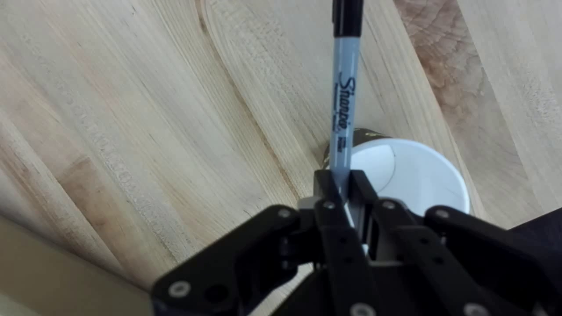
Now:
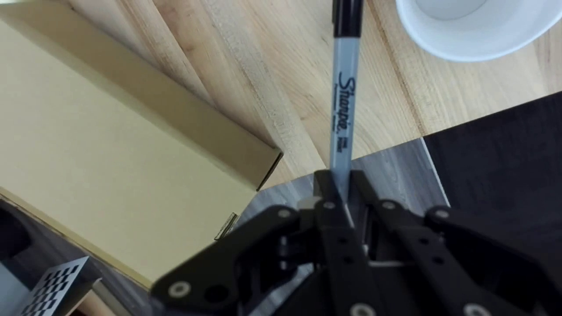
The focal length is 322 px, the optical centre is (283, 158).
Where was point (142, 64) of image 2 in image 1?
[38, 246]
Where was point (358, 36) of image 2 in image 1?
moved
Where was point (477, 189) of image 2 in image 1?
hidden
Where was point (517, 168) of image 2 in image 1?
hidden
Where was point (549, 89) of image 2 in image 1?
hidden
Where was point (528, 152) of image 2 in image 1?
hidden
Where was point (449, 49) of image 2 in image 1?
hidden
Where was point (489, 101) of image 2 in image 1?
hidden
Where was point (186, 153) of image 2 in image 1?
out of view
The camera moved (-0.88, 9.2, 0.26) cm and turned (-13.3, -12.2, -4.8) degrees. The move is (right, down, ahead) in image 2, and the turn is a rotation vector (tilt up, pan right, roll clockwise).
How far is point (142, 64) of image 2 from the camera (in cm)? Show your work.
Same point in image 1: (38, 246)
Lens distortion: small
With the camera's turn undone = (38, 246) rotated by (13.3, 12.2, 4.8) degrees = (135, 148)
Parallax in y = 148 - 64 = 84 px
Pixels from centre = 148 - 158 = -10 px
Depth = (focal length × move down - pixels from centre × move ahead) / parallax = (322 × 9.2 - (-10) × 0.26) / 84 = (2962.4 - (-2.6)) / 84 = 2965 / 84 = 35.3 cm
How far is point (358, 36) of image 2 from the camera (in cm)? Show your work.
Same point in image 1: it moved, so can't triangulate
Estimated depth ≈ 13.9 cm
